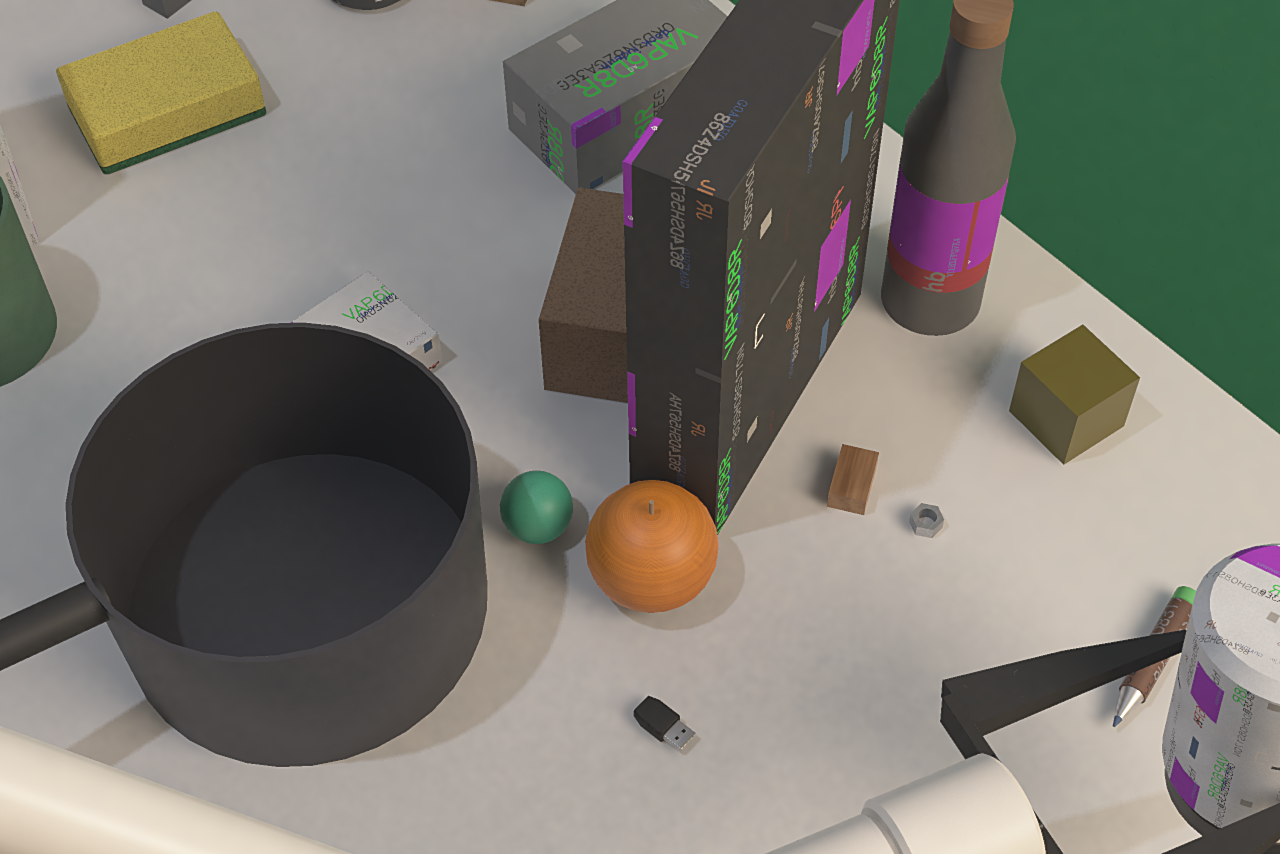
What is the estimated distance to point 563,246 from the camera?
1098mm

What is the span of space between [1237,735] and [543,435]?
45.4cm

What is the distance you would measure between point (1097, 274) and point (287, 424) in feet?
2.755

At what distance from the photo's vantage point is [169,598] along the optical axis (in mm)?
1037

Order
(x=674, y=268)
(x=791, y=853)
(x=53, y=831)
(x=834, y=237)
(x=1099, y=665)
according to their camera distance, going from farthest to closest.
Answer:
(x=834, y=237) > (x=674, y=268) > (x=1099, y=665) > (x=791, y=853) > (x=53, y=831)

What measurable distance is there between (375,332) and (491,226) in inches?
4.89

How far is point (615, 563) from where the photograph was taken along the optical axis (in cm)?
99.2

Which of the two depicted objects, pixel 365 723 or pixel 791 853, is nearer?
pixel 791 853

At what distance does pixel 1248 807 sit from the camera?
80.5cm

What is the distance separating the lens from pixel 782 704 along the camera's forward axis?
3.287 feet

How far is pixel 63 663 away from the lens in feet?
3.344

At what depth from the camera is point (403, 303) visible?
1.124m

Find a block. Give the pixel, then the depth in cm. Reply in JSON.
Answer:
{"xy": [852, 479], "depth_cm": 106.7}

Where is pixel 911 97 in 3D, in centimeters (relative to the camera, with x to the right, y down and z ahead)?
(24.3, -29.4, 173.1)

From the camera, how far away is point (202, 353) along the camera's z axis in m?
1.001

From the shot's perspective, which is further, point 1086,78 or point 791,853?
point 1086,78

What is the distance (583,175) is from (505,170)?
0.057 m

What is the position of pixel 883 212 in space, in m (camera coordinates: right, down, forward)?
(0.151, -0.133, 1.200)

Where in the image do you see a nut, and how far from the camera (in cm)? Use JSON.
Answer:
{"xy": [928, 513], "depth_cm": 106.5}
